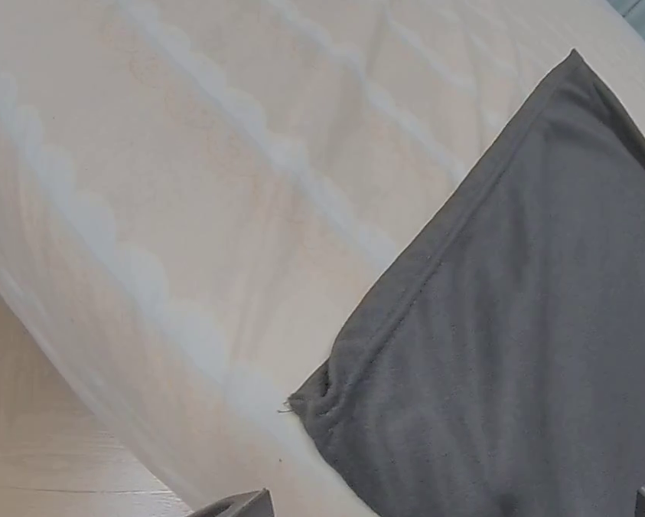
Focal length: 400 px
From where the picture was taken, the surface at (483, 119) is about 0.239 metres away.
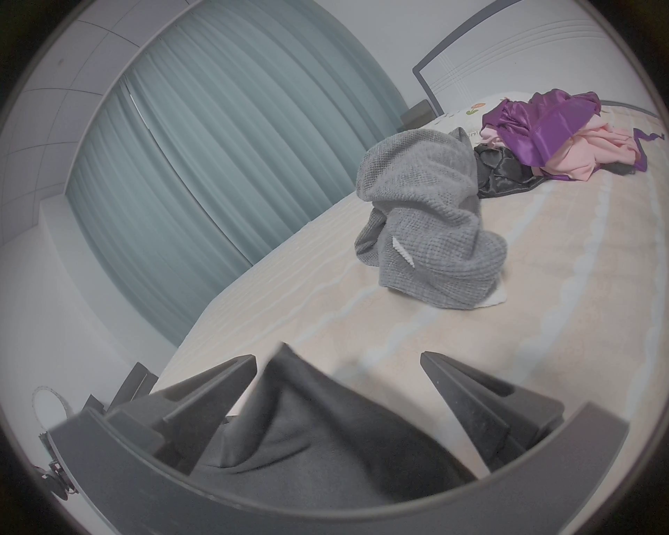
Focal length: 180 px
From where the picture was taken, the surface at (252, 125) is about 0.983 metres away.
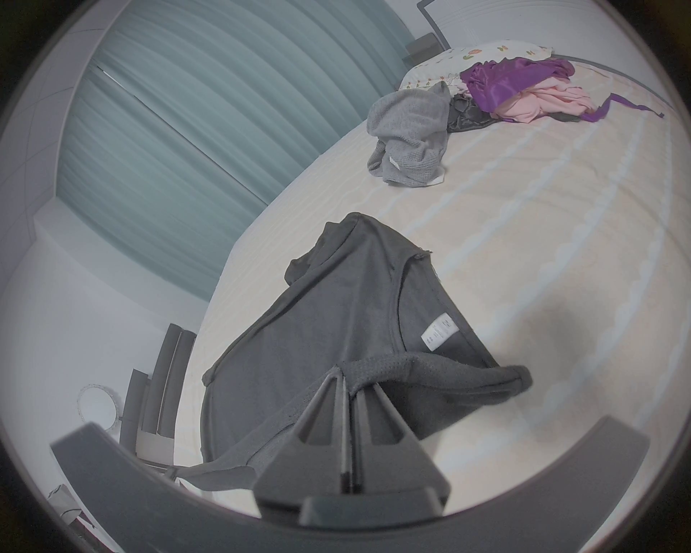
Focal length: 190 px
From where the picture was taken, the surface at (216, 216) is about 1.413 metres away.
